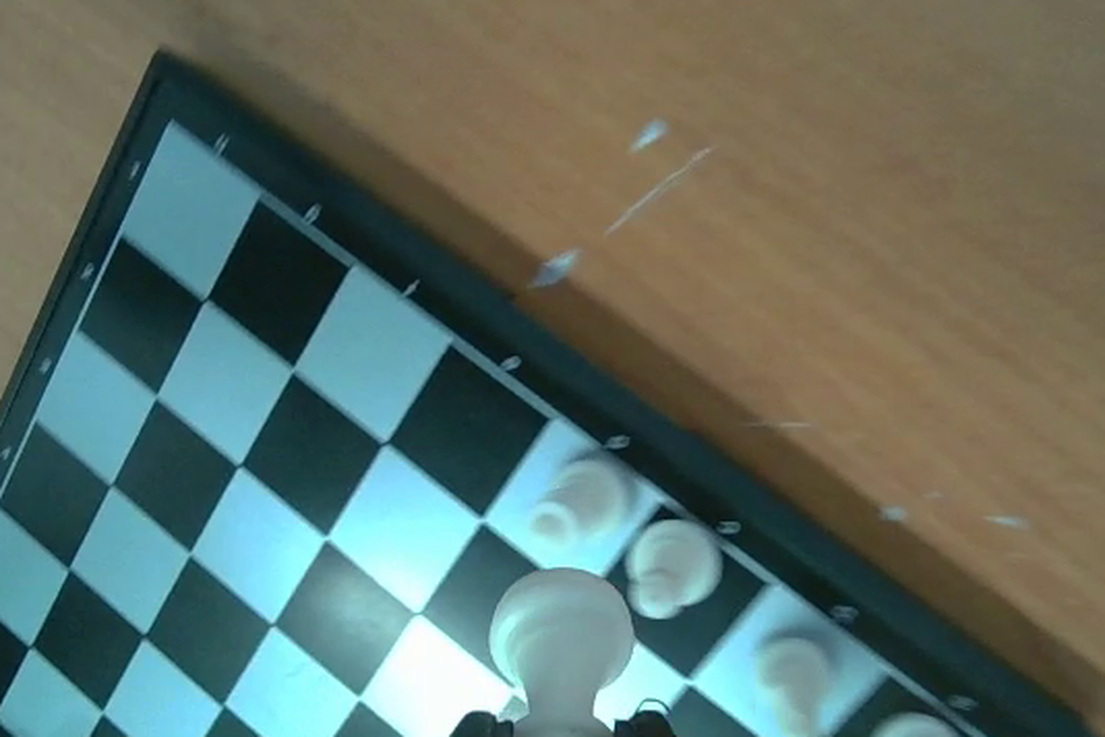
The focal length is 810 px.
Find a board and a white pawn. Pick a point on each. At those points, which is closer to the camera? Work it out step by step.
Board: pixel (236, 541), depth: about 22.1 cm
White pawn: pixel (673, 564), depth: about 17.7 cm
Compare the depths: 17.7 < 22.1
Closer to the camera: white pawn
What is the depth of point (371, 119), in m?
0.210
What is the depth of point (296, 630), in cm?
22.0
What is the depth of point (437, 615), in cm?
20.8
